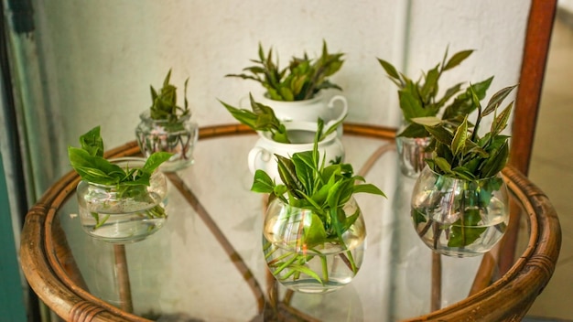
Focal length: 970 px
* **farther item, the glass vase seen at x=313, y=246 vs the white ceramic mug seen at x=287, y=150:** the white ceramic mug
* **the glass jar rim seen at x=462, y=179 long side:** 3.4 in
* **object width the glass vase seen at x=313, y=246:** 4.2 in
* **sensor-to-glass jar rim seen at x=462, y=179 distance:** 41.2 in
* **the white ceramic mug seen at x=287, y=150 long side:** 4.5 in
